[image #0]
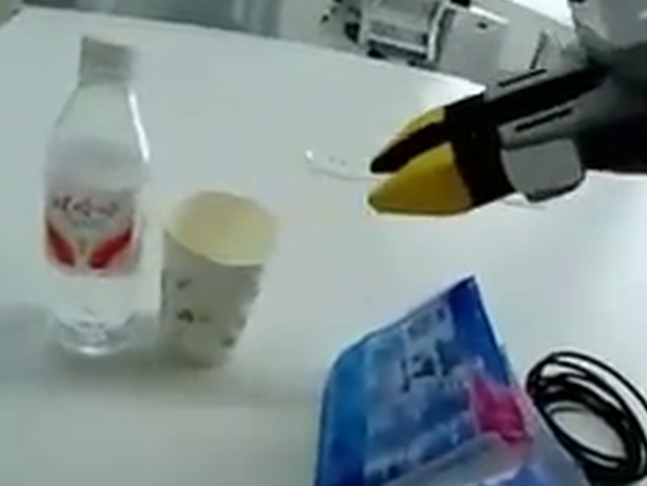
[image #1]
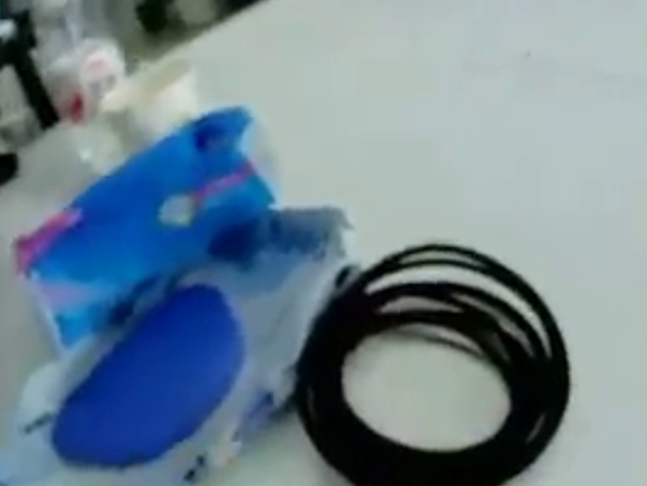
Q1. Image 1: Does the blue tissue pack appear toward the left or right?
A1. left

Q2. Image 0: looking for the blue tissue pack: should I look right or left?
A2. right

